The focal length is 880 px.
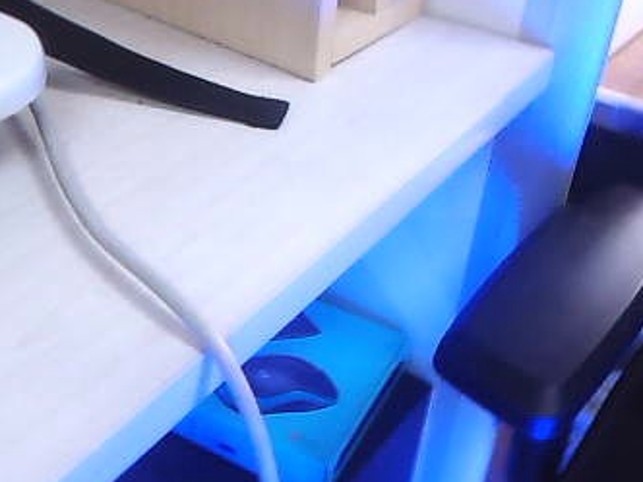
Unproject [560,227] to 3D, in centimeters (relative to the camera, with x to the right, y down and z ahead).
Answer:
(14.8, -0.9, 56.9)

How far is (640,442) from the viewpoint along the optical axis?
689 mm

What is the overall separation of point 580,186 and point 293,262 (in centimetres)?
32.1

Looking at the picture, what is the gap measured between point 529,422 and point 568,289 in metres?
0.101

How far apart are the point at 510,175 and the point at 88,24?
0.981ft

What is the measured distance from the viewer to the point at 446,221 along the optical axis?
0.656 m

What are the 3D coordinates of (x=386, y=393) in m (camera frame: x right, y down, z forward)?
(0.050, 0.121, 0.706)

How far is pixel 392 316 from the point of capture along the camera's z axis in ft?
2.393

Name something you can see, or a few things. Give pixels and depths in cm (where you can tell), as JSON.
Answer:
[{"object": "mouse", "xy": [301, 386], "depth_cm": 66.1}, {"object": "white cable", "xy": [177, 320]}]

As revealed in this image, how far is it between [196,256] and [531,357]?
0.199 metres

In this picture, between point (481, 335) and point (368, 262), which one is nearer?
point (481, 335)

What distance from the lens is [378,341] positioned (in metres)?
0.710

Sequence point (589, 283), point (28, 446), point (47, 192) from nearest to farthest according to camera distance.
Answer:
point (28, 446) → point (47, 192) → point (589, 283)

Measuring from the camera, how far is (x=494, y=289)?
0.510m

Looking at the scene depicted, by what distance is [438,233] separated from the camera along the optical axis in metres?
0.664

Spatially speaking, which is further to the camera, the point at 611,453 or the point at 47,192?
the point at 611,453

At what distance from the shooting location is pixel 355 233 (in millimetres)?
393

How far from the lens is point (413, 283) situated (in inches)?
27.52
